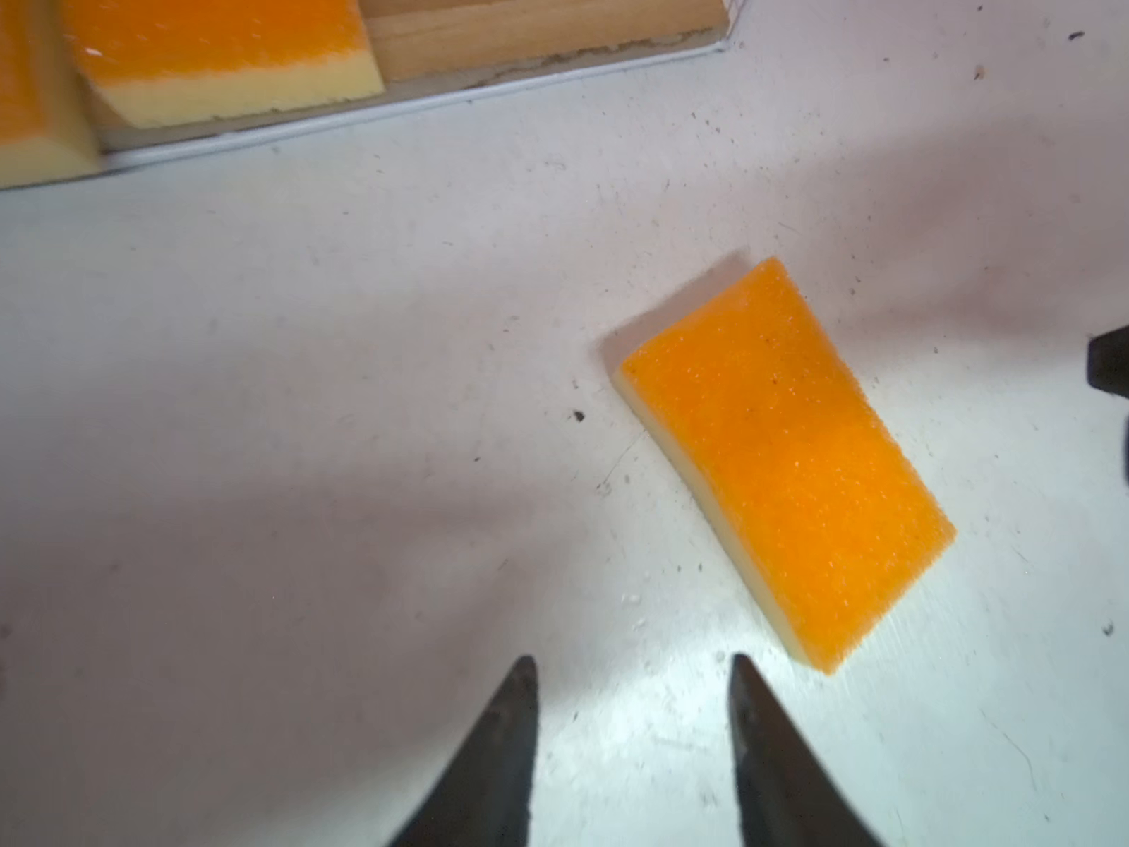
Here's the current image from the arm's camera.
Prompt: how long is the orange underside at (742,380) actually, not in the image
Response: about 11.5 cm

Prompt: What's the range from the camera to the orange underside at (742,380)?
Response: about 16.4 cm

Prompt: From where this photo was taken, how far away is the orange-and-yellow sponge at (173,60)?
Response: about 12.6 cm

